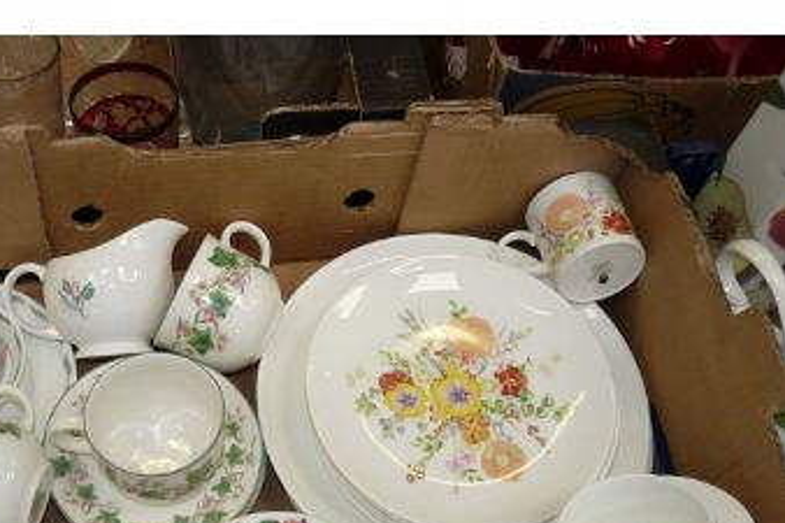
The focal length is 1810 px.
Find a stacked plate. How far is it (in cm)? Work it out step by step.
Pixel: (444, 403)
Endpoints: (263, 370), (649, 440)
Apparent size = sqrt((649 - 263)^2 + (440 - 370)^2) = 392 px
Physical size: about 25.5 cm
Depth = focal length * physical size / apparent size = 1810 * 25.5 / 392 = 117.7 cm
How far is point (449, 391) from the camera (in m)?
1.190
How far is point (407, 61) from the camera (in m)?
1.265
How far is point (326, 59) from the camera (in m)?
1.341
